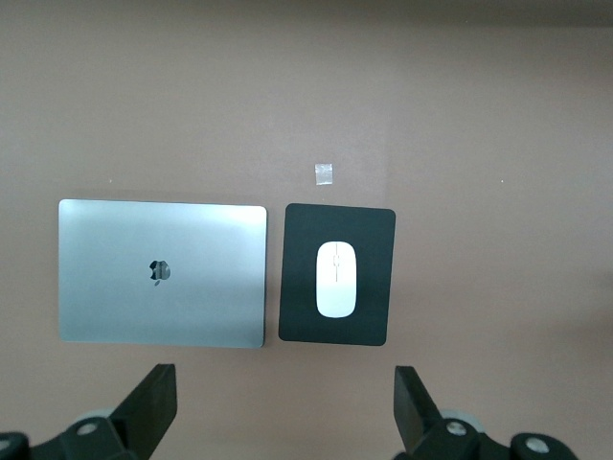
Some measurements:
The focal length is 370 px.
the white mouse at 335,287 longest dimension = 11.2 cm.
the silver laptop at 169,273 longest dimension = 30.0 cm.
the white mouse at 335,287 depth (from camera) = 54.5 cm.
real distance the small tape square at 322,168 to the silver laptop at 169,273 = 26.9 cm.
